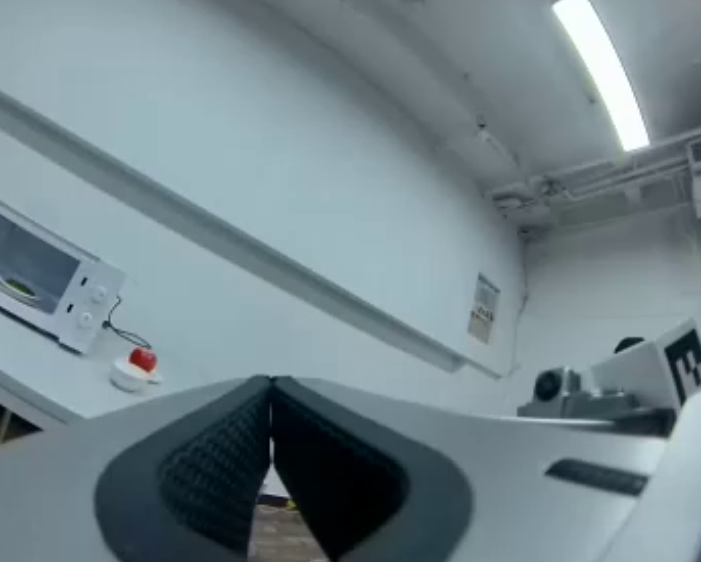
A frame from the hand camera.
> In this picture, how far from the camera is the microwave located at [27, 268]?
0.64m, roughly.
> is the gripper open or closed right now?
it looks closed, with the fingertips touching.
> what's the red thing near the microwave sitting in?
a small white bowl
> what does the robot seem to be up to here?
it's not clear, but it may be about to handle the food or dishes around the microwave.
